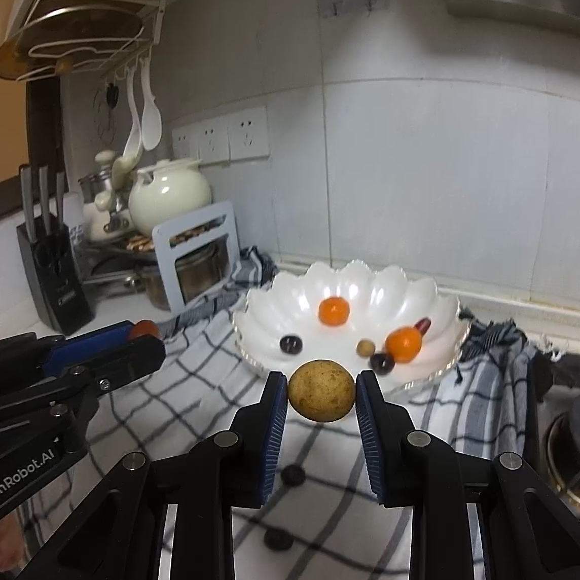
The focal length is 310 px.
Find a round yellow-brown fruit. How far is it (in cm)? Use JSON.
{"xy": [320, 387], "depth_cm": 11.3}
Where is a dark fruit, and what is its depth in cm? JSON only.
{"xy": [289, 343], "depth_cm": 38.7}
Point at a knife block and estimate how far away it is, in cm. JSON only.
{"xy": [61, 304], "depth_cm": 44.0}
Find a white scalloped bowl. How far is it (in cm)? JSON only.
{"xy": [385, 302], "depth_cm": 46.7}
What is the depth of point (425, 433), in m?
0.08
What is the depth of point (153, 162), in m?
0.62
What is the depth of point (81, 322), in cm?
48.5
